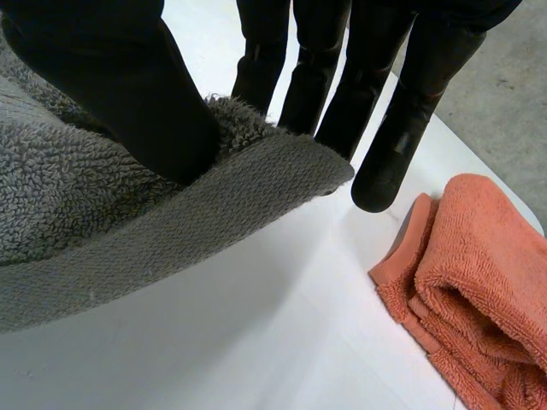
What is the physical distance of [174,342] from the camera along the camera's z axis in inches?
6.56

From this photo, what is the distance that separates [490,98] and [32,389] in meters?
0.693

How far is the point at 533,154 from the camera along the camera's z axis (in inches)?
22.49

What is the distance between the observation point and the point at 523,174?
59.2cm

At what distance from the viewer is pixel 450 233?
0.257 m

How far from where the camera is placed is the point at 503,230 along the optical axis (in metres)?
0.317

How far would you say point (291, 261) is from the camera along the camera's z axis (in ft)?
0.766

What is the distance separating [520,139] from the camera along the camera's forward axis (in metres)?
0.573

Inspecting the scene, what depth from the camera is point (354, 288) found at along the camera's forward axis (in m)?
0.251

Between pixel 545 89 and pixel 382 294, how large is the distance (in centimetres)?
51.2

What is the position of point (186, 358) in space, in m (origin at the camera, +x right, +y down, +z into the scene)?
(-0.041, 0.077, 0.165)

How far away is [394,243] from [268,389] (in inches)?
7.28

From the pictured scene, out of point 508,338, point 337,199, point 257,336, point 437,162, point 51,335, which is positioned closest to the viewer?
point 51,335

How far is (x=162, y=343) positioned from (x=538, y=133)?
0.662m

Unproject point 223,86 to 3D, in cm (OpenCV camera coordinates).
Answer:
(-4.3, -10.7, 31.0)

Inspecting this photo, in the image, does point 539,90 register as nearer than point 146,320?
No

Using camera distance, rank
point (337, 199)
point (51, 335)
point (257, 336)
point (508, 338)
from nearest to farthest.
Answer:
point (51, 335) < point (257, 336) < point (508, 338) < point (337, 199)

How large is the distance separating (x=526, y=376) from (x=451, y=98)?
0.506 meters

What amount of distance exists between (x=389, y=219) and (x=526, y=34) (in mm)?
434

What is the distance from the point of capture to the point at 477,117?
1.951 ft

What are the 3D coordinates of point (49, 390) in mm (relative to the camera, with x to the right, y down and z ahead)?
(-89, 76, 134)

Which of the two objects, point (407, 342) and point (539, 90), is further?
point (539, 90)

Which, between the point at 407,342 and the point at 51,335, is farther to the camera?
the point at 407,342
